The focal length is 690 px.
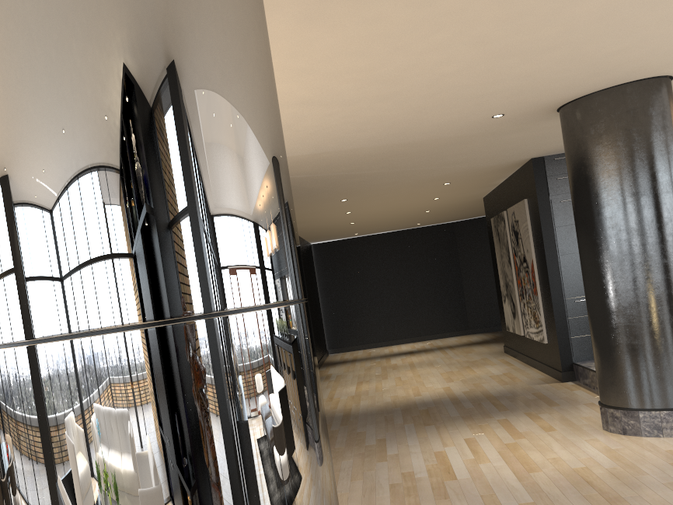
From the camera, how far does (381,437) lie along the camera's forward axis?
6.67 meters

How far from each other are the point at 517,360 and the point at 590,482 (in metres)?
6.36

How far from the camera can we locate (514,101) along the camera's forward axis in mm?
5417

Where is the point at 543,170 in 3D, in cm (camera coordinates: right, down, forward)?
(248, -97, 840)

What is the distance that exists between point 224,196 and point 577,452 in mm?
4950

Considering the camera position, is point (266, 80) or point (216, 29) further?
point (266, 80)

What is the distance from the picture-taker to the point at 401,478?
5146mm

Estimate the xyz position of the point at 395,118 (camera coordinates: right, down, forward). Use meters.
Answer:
(0.45, -1.02, 5.36)

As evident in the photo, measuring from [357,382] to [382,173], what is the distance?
13.9ft

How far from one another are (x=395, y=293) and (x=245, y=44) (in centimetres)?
1567

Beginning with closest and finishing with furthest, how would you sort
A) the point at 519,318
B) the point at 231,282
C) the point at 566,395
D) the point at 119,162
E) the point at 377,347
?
the point at 119,162 → the point at 231,282 → the point at 566,395 → the point at 519,318 → the point at 377,347

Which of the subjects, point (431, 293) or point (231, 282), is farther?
point (431, 293)

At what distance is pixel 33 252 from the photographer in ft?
2.92

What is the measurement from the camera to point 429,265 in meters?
16.6

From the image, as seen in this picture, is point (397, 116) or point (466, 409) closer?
point (397, 116)

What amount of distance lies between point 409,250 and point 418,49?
12889 millimetres

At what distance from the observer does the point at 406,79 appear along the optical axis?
4393 millimetres

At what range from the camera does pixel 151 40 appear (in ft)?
3.03

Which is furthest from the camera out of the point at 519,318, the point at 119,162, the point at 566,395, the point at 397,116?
the point at 519,318

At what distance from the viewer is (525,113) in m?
5.89

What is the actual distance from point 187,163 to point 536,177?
7.96m

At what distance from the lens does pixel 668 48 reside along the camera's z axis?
15.2 ft

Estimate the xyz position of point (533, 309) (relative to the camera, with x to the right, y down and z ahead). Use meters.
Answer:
(2.64, 0.77, 9.22)
